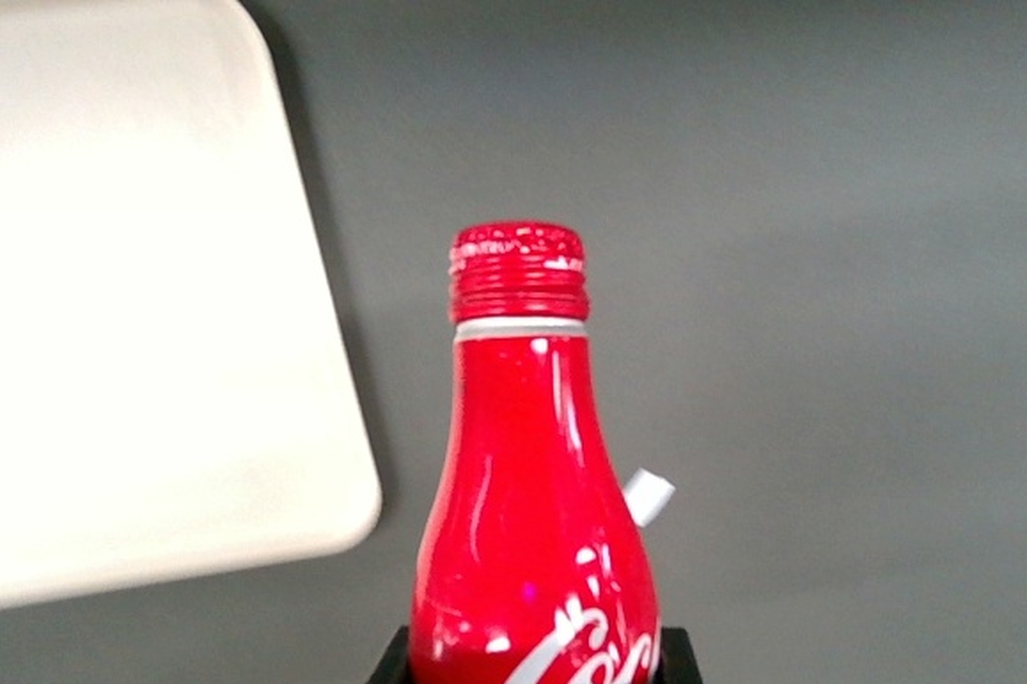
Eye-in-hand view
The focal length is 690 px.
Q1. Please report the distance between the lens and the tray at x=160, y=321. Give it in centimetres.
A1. roughly 32.2 centimetres

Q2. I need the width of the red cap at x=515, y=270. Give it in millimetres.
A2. roughly 18 millimetres

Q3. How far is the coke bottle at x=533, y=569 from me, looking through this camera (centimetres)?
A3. roughly 12.2 centimetres

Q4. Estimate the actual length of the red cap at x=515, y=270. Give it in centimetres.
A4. roughly 2.6 centimetres

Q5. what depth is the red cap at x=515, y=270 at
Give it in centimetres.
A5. roughly 12.8 centimetres

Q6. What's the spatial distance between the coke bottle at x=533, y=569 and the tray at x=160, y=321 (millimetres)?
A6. roughly 286 millimetres

